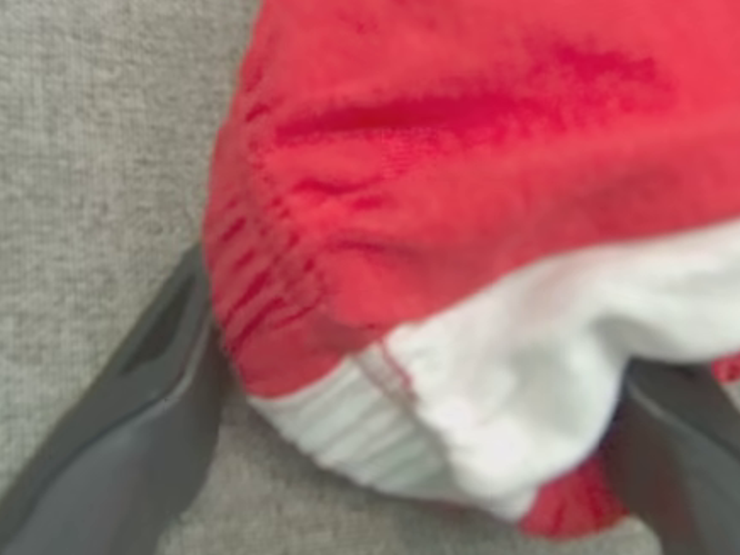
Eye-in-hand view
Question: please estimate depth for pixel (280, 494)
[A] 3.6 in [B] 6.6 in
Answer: [A]

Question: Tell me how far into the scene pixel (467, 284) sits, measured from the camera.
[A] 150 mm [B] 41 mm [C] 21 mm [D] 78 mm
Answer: [D]

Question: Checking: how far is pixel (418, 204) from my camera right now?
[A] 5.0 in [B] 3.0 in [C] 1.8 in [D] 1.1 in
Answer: [B]

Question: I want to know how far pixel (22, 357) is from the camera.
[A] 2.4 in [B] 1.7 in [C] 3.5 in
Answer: [C]

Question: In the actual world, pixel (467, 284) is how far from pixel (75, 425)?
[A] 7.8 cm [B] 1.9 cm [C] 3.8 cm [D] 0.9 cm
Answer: [C]

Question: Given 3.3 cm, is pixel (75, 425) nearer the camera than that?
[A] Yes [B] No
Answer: [B]

